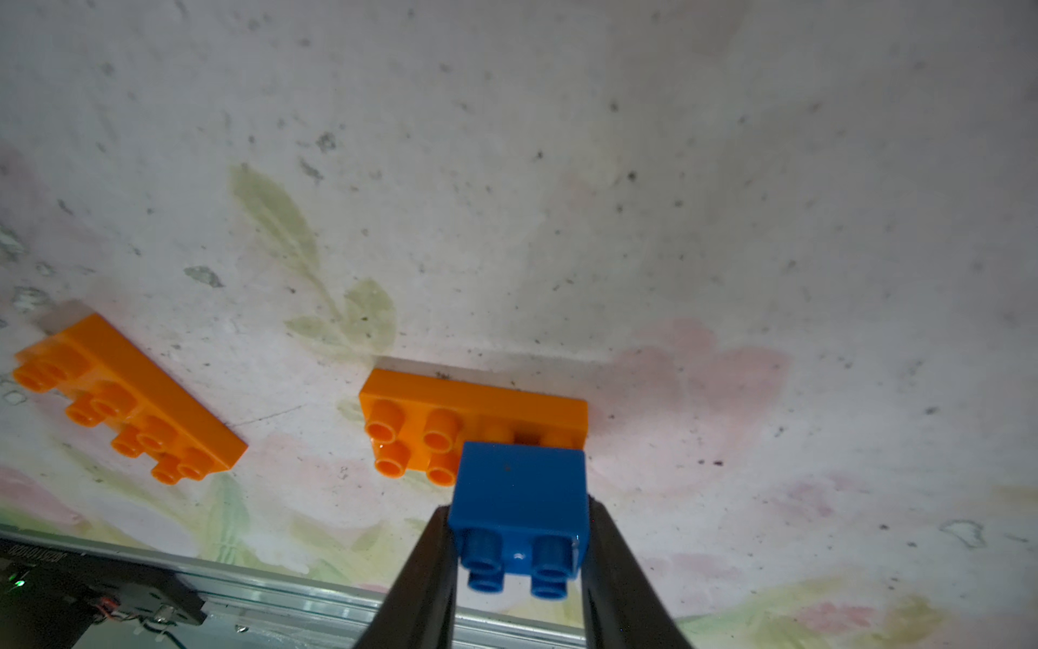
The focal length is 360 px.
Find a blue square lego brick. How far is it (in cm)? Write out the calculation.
Position in the image: (520, 523)
Edge pixels: (450, 513), (589, 526)
Size in pixels = √((589 - 450)² + (526 - 513)²) = 140 px
Physical size ≈ 3.1 cm
Distance from the camera = focal length × physical size / size in pixels = 360 × 3.1 / 140 = 8.0 cm
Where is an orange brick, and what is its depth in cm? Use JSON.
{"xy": [84, 361], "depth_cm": 11.0}
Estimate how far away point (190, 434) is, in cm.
12.7
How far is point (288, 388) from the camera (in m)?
0.119
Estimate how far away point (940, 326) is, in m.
0.076
